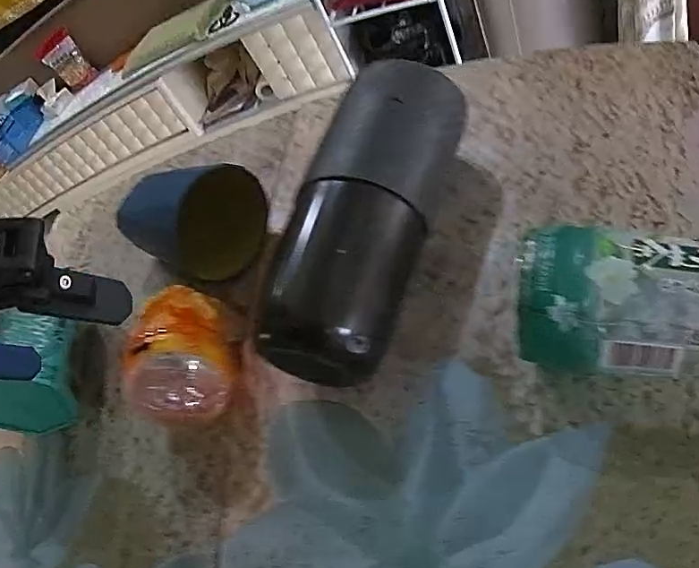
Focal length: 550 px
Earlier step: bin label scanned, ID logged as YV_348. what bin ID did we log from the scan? The logged bin ID was YV_348.
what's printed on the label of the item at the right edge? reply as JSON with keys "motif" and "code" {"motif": "white flowers", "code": "barcode"}
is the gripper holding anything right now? Can't tell for sure from this view
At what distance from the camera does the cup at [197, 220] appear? 34.3 cm
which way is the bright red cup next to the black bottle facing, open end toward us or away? The cup by the black bottle is dark blue, not red, and its open end is toward us.
